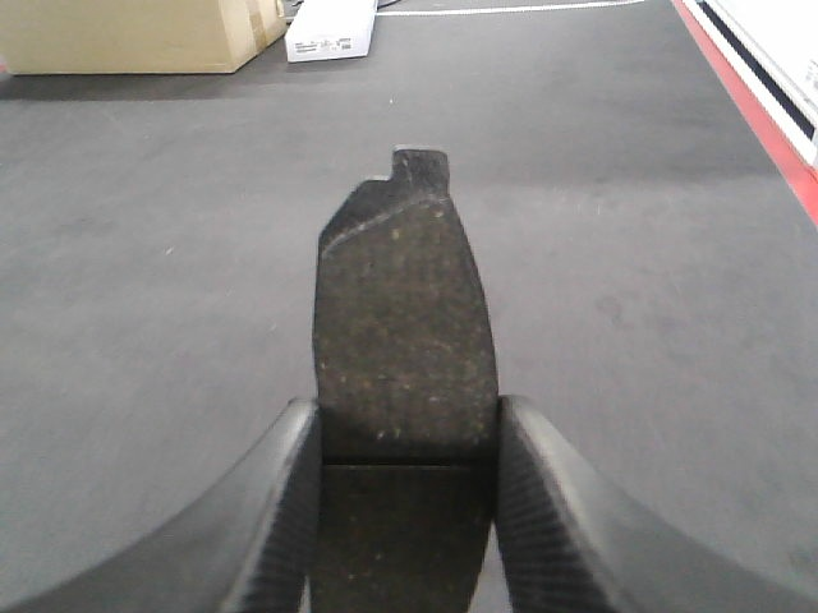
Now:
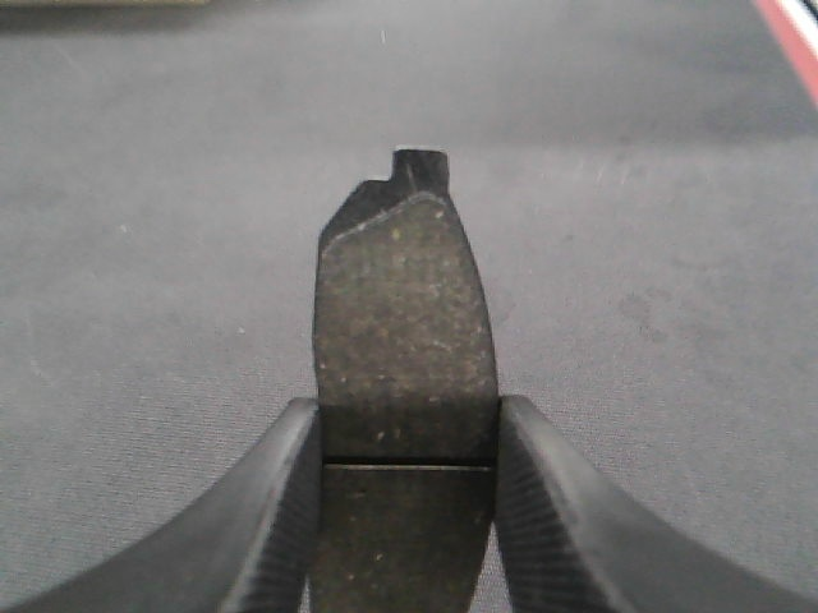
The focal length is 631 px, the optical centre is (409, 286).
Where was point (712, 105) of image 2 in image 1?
[675, 151]
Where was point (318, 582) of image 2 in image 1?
moved
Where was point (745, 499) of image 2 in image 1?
[699, 445]
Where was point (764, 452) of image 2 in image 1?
[716, 410]
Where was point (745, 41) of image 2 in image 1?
[705, 102]
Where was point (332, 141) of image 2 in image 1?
[348, 181]
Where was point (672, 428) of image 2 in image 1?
[639, 394]
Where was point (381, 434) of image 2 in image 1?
moved
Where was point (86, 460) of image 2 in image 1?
[143, 425]
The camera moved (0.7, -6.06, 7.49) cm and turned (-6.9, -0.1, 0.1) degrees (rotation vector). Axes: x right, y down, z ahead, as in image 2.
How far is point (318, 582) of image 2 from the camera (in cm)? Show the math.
In image 1: it moved, so can't triangulate
Depth by eye ≈ 12.7 cm
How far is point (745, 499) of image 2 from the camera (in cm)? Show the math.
In image 1: (699, 445)
Lens distortion: small
Without the rotation = (699, 445) rotated by (6.9, 0.1, -0.1) degrees = (694, 366)
Disparity in y = 366 - 499 = -133 px
Pixels from centre = 366 - 286 = 80 px
Depth = (focal length * move down - pixels from centre * move ahead) / disparity = (631 * (-6.06) - 80 * 7.49) / (-133) = (-3823.86 - 599.2) / (-133) = -4423.06 / (-133) = 33.3 cm
